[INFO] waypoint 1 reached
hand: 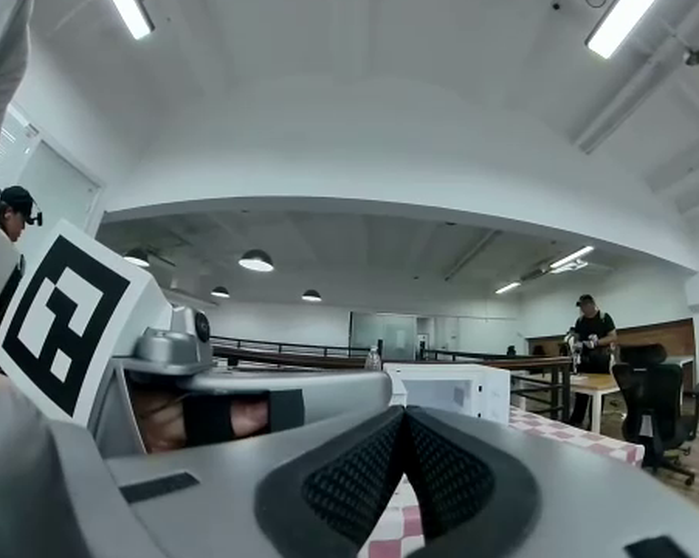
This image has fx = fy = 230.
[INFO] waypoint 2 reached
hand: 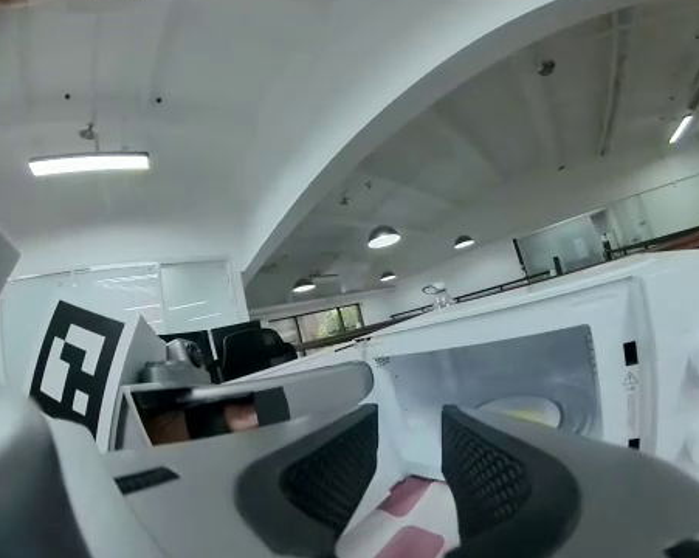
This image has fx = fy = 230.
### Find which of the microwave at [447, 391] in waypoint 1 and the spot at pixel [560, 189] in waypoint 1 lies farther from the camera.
the spot at pixel [560, 189] in waypoint 1

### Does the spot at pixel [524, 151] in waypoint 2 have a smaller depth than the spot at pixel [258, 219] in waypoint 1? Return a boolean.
true

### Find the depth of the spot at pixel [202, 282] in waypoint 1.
approximately 5.7m

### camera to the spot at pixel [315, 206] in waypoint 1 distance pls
approximately 1.9m

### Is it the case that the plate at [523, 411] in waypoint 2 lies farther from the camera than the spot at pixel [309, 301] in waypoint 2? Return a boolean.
false

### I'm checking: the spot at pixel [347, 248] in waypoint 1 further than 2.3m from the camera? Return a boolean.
true

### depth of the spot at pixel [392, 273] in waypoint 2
approximately 5.8m

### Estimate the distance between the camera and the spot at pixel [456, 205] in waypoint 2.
approximately 4.6m

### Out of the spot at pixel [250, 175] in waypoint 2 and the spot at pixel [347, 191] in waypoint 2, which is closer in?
the spot at pixel [250, 175] in waypoint 2

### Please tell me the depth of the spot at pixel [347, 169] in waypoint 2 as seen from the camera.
approximately 1.7m

